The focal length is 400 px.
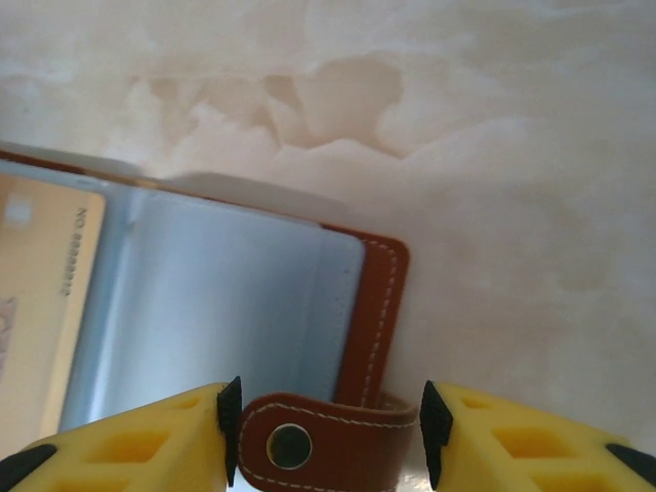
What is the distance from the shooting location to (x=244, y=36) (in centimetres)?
11.7

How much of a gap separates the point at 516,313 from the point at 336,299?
0.047 m

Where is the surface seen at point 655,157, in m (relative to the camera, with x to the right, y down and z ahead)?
(0.081, -0.023, 0.099)

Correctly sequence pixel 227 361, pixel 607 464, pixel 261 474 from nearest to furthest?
1. pixel 607 464
2. pixel 261 474
3. pixel 227 361

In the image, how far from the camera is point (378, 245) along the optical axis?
109mm

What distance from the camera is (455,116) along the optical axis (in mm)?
107

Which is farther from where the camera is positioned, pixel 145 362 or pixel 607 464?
pixel 145 362

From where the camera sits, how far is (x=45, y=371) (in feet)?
0.377

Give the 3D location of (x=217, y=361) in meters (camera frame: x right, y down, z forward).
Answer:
(-0.029, 0.029, 0.106)

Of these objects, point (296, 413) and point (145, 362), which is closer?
point (296, 413)

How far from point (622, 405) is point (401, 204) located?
0.245ft

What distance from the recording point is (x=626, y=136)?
100 millimetres

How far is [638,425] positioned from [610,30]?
0.099 m

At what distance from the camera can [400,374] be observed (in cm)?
10.9

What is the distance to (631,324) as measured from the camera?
9.9cm

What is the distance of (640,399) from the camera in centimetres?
9.9

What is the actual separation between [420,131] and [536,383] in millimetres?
73

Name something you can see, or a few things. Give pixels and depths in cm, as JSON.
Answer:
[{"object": "snap strap", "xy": [338, 436], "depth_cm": 8.7}, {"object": "credit card", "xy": [41, 297], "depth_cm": 11.6}]
